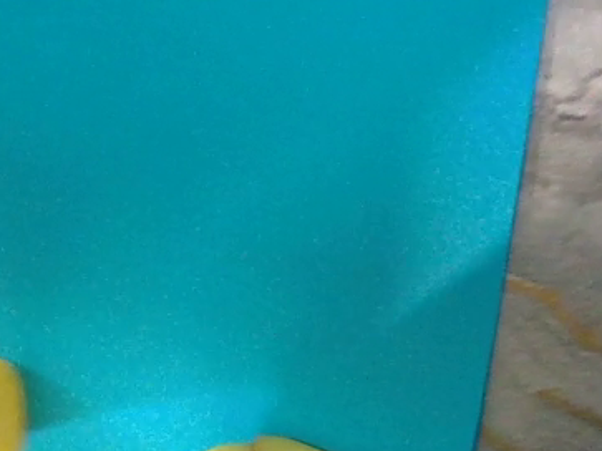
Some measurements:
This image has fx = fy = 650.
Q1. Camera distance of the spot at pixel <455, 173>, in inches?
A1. 3 inches

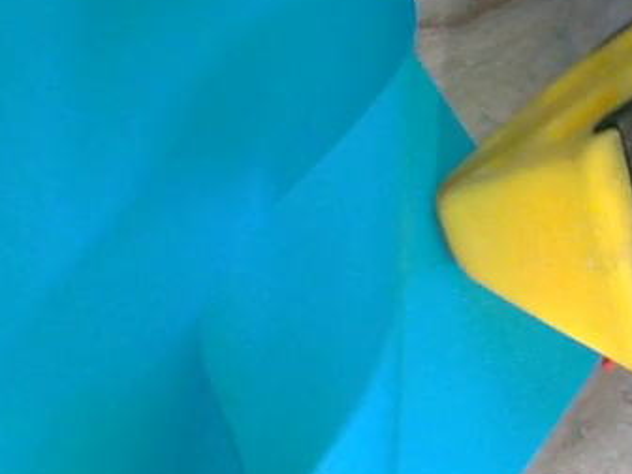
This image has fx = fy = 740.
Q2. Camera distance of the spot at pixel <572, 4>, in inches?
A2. 6 inches

